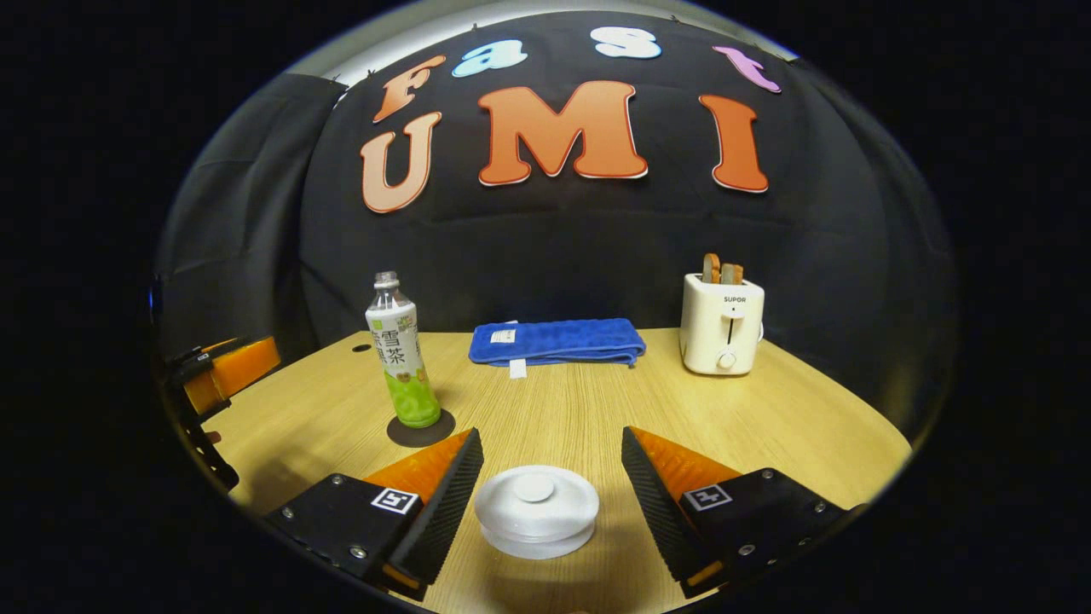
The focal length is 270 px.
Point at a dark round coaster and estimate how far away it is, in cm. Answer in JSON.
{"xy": [420, 436], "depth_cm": 29.6}
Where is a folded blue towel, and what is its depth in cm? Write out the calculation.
Position in the image: (556, 341)
Edges: (471, 343), (643, 341)
Apparent size = √((643 − 471)² + (343 − 341)²) = 172 px
Physical size ≈ 38.5 cm
Distance from the camera = focal length × physical size / apparent size = 270 × 38.5 / 172 = 60.4 cm
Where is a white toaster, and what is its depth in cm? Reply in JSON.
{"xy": [724, 324], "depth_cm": 37.6}
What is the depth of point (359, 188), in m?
0.613
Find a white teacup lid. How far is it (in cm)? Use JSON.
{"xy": [536, 505], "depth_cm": 13.6}
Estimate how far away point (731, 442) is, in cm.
23.3
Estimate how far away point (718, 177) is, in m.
0.486
